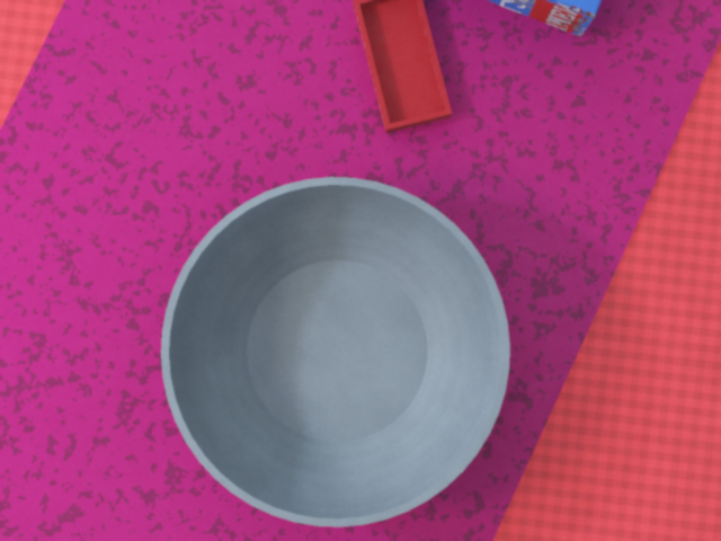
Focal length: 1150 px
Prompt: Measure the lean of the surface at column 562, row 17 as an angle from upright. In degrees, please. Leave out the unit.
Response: 0

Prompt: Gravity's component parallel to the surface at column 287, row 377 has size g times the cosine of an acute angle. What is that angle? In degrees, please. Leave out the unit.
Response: 90

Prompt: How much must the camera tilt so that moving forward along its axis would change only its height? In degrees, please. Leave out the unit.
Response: 4

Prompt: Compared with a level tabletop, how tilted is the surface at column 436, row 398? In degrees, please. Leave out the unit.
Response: 39

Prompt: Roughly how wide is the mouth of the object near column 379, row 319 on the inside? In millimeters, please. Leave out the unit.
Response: 164

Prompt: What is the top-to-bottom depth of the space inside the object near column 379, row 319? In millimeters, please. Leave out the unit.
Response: 53

